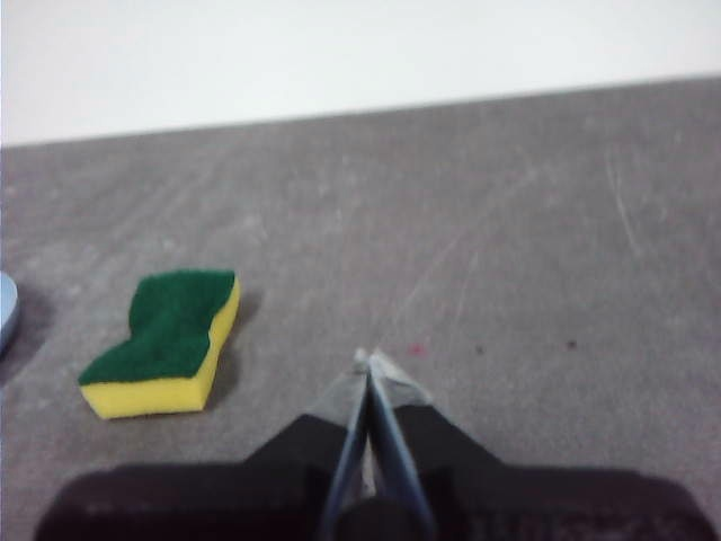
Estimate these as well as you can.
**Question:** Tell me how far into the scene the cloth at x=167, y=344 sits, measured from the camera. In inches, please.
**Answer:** 11.4 in.

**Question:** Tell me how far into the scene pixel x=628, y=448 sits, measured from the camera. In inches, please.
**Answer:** 9.4 in.

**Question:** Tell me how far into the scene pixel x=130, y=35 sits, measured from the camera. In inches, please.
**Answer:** 28.9 in.

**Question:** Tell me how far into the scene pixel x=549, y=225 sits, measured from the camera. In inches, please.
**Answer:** 16.2 in.

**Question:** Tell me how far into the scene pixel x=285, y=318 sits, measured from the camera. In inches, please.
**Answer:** 13.9 in.

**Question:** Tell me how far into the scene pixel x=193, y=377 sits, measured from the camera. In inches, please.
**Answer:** 10.5 in.

